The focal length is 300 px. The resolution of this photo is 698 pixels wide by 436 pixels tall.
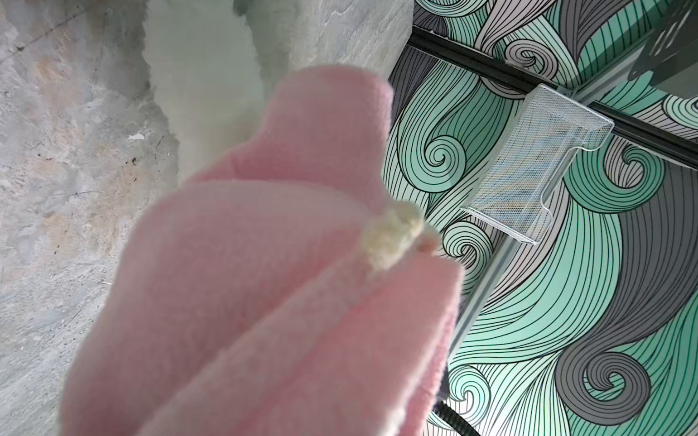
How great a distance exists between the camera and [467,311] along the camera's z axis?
0.727m

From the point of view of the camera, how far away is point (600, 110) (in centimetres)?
70.1

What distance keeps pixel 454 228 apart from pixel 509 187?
147 millimetres

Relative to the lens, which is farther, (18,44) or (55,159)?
(55,159)

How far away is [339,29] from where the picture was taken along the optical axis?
1.283ft

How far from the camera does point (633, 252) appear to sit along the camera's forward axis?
0.707 meters

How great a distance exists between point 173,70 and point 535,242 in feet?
2.333

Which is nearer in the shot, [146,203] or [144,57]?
[144,57]

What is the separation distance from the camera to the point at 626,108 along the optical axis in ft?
2.251

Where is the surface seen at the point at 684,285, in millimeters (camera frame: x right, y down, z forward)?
(694, 131, 692)

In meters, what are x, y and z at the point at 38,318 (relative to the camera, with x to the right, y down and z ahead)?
(-0.209, 0.063, 0.188)

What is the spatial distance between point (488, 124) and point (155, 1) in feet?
2.425

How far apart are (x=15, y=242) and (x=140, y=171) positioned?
0.079 meters

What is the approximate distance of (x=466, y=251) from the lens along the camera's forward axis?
757 mm

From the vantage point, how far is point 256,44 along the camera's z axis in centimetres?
26.2

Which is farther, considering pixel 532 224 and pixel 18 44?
pixel 532 224

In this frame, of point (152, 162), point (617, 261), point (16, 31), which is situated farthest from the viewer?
point (617, 261)

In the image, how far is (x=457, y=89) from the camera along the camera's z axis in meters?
0.766

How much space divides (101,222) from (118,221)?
1.3 cm

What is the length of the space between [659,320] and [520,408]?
0.334 metres

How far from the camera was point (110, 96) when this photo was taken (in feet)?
0.553

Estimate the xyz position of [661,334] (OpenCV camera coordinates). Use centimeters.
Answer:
(65.3, 22.9, 69.5)

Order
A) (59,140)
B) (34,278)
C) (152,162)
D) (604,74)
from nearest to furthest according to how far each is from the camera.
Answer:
(59,140) → (34,278) → (152,162) → (604,74)
